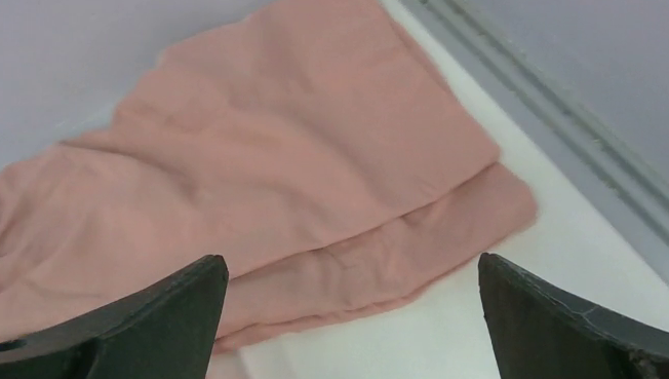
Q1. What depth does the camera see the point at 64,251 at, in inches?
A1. The point at 64,251 sits about 15.7 in away.

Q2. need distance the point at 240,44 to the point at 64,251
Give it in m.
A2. It comes to 0.263 m.

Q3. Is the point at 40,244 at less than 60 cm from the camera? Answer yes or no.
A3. yes

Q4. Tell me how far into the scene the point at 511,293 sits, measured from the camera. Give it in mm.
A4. Roughly 114 mm.

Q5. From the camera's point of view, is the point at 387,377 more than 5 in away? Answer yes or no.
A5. yes

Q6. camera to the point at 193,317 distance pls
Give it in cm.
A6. Approximately 11.9 cm.

